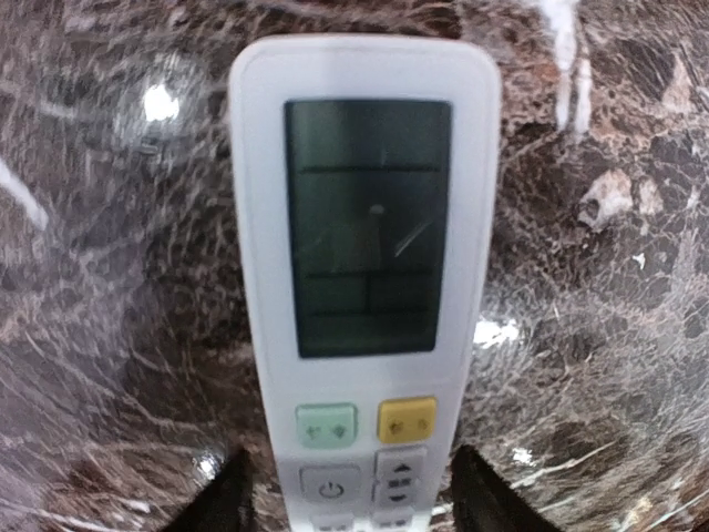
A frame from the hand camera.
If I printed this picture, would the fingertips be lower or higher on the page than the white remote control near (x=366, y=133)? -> lower
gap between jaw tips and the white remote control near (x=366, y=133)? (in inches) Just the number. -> 3.3
